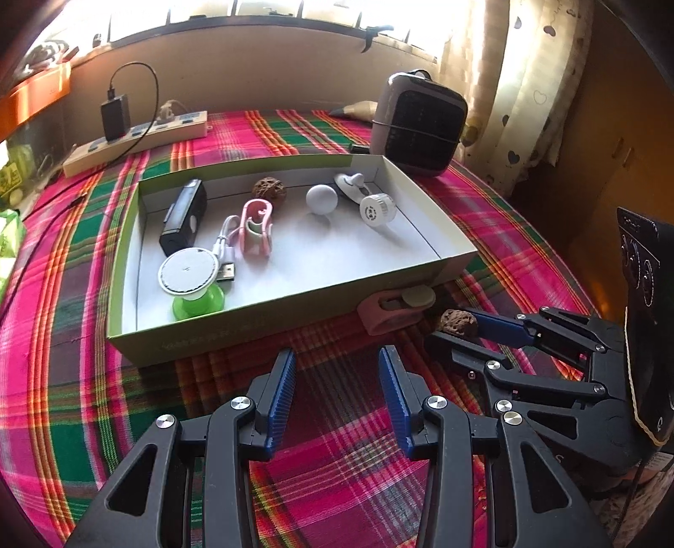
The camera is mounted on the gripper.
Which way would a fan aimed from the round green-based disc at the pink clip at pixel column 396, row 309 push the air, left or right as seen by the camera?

right

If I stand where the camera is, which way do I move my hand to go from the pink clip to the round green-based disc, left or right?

left

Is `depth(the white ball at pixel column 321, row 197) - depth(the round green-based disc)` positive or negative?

positive

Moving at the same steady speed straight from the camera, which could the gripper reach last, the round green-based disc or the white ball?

the white ball

